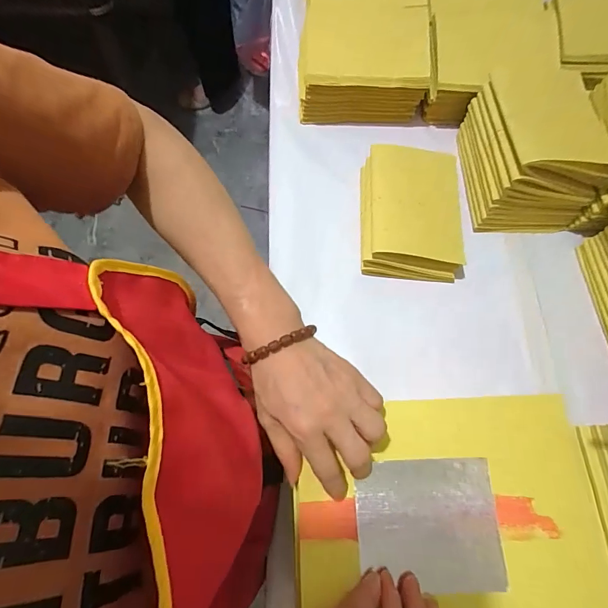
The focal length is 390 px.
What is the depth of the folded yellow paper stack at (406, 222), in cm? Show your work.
Edge pixels: (410, 147), (410, 279)
Real size ≈ 16.3 cm
Size in pixels = 279 - 147 = 132 px
Depth = focal length · real size / size in pixels = 390 · 16.3 / 132 = 48.2 cm
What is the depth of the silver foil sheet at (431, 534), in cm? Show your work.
Edge pixels: (357, 525), (498, 526)
Real size ≈ 10.9 cm
Size in pixels = √((498 - 357)² + (526 - 525)²) = 141 px
Depth = focal length · real size / size in pixels = 390 · 10.9 / 141 = 30.1 cm
